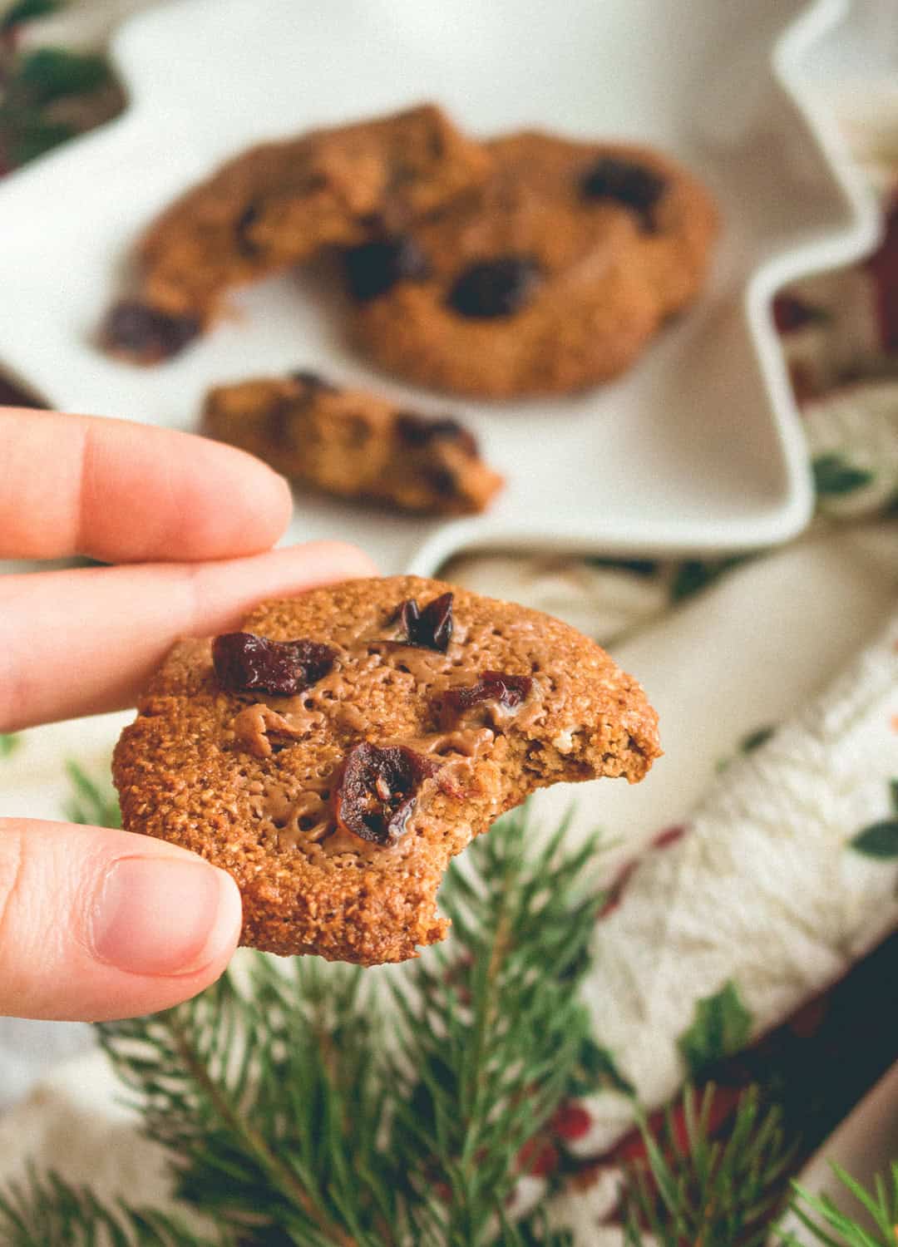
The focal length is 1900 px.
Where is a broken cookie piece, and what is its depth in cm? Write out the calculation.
Location: (368, 752)
Edges: (125, 820), (634, 681)
Size in pixels = √((634 − 125)² + (820 − 681)²) = 528 px
True size ≈ 5.3 cm
Depth = focal length × true size ÷ size in pixels = 1900 × 5.3 ÷ 528 = 19.1 cm
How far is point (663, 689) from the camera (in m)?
0.283
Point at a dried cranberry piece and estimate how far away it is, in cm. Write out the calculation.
Location: (268, 663)
Edges: (212, 661), (332, 665)
Size in pixels = √((332 − 212)² + (665 − 661)²) = 120 px
True size ≈ 1.2 cm
Depth = focal length × true size ÷ size in pixels = 1900 × 1.2 ÷ 120 = 19.0 cm
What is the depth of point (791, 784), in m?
0.250
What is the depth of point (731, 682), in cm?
28.4
